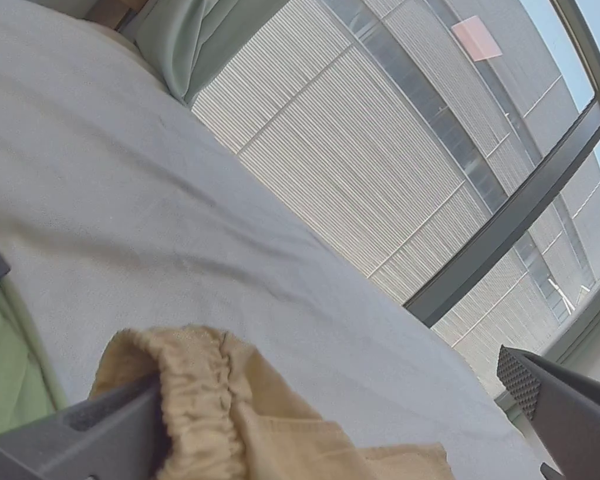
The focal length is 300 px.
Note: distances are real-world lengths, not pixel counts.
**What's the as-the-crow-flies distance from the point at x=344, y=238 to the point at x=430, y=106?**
About 63.2 centimetres

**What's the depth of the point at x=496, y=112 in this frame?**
About 106.0 centimetres

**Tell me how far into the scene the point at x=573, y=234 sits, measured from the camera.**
About 126.0 centimetres

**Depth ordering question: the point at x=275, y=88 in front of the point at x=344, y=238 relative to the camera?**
Yes

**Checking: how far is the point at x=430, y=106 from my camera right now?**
About 103.1 centimetres

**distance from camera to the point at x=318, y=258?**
About 75.2 centimetres

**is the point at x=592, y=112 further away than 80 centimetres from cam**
Yes

